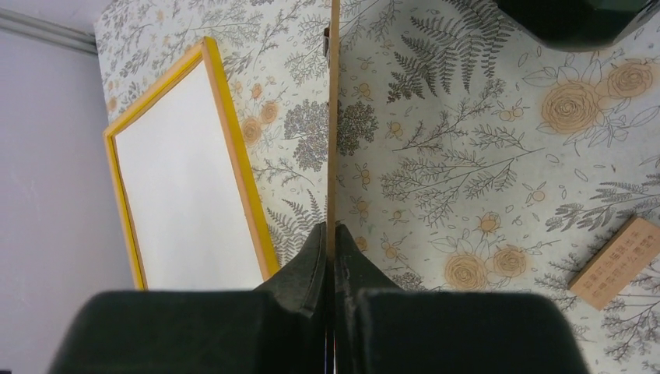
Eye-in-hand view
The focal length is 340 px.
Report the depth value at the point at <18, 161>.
approx. 59.0 cm
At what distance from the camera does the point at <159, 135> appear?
approx. 58.4 cm
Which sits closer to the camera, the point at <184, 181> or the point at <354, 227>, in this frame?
the point at <354, 227>
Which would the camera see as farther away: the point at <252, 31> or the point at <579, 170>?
the point at <252, 31>
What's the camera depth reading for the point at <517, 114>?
approx. 29.8 cm
